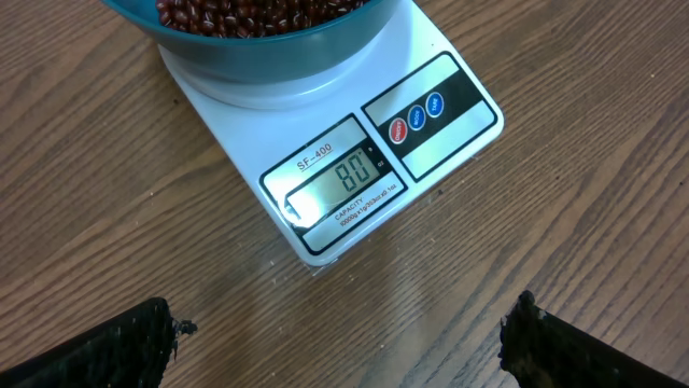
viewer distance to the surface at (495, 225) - 217 millimetres
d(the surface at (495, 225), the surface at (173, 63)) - 218 millimetres
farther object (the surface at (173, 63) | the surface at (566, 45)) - The surface at (566, 45)
